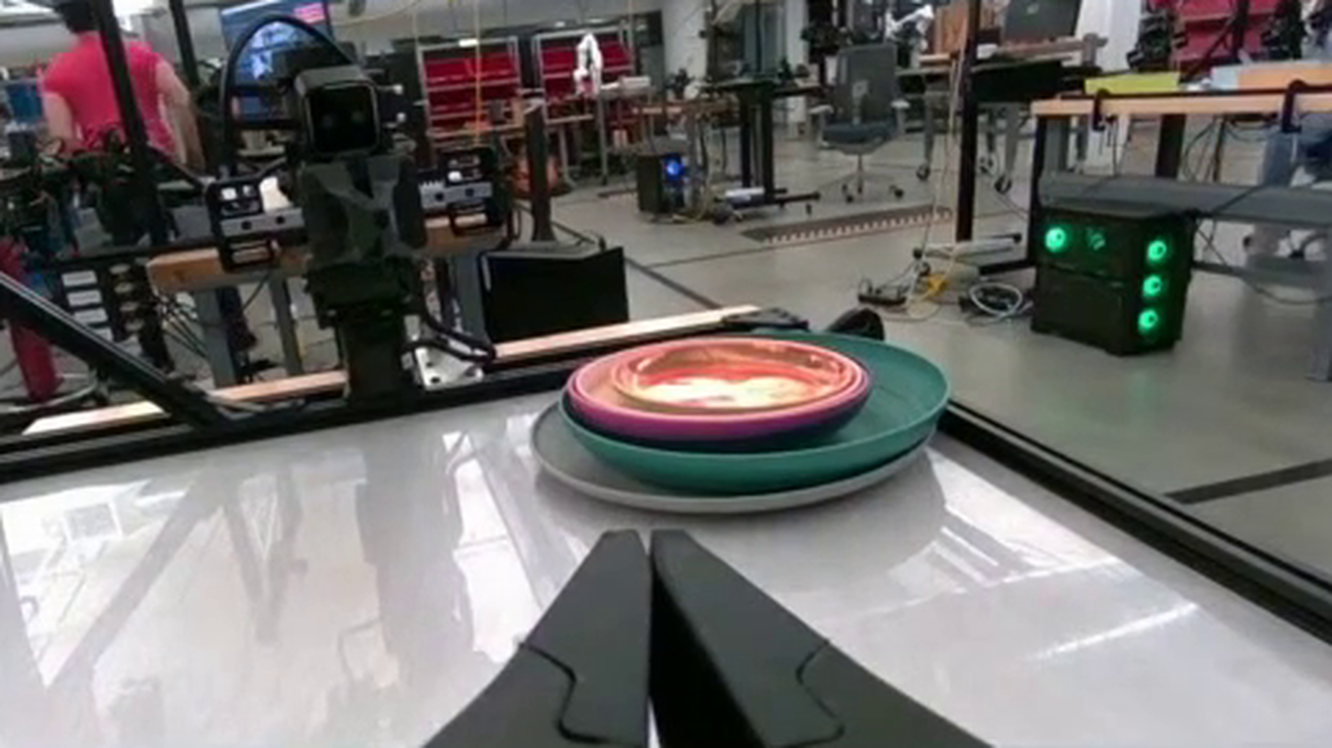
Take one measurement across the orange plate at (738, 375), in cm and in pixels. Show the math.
Actual size ≈ 15.7 cm
Edges: (613, 376), (862, 376)
Size in pixels = 862 - 613 = 249 px
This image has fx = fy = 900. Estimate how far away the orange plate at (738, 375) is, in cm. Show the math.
Distance = focal length · actual size / size in pixels = 900 · 15.7 / 249 = 56.7 cm
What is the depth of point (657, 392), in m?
0.570
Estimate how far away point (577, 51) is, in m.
4.872
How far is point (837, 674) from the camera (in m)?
0.070
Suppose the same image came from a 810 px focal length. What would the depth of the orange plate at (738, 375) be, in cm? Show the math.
Distance = focal length · actual size / size in pixels = 810 · 15.7 / 249 = 51.1 cm
